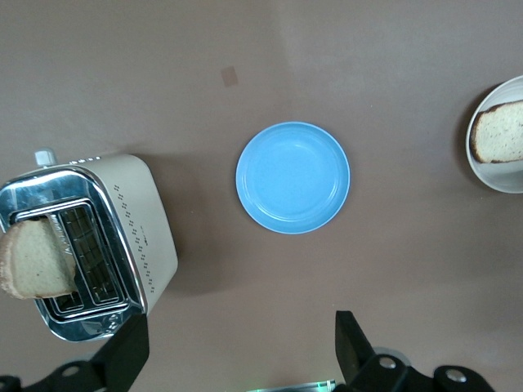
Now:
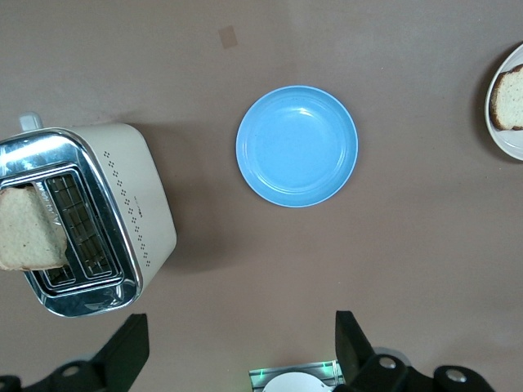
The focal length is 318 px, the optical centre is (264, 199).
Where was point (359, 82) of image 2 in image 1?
[350, 118]
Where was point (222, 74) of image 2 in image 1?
[223, 110]
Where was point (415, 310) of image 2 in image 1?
[406, 331]
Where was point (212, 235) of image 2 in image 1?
[212, 259]
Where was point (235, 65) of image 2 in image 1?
[236, 102]
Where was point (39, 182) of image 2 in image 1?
[53, 215]
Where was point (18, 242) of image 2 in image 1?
[32, 272]
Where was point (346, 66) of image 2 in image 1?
[339, 104]
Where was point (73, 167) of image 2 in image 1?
[86, 200]
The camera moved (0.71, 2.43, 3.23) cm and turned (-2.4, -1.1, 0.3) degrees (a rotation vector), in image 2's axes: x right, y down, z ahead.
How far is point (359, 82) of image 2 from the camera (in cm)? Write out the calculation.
Match in image 1: (350, 118)
Lens distortion: small
Without the rotation = (350, 118) rotated by (2.4, 1.1, -0.3) degrees = (357, 103)
Shift in y = 103 - 82 = 21 px
Pixels from centre = 103 - 199 = -96 px
Depth = (focal length * move down - pixels from centre * move ahead) / shift = (318 * 2.43 - (-96) * 3.23) / 21 = (772.74 - (-310.08)) / 21 = 1082.82 / 21 = 51.6 cm
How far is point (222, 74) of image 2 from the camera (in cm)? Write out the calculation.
Match in image 1: (223, 110)
Lens distortion: small
Without the rotation = (223, 110) rotated by (2.4, 1.1, -0.3) degrees = (228, 96)
Shift in y = 96 - 74 = 22 px
Pixels from centre = 96 - 199 = -103 px
Depth = (focal length * move down - pixels from centre * move ahead) / shift = (318 * 2.43 - (-103) * 3.23) / 22 = (772.74 - (-332.69)) / 22 = 1105.43 / 22 = 50.2 cm
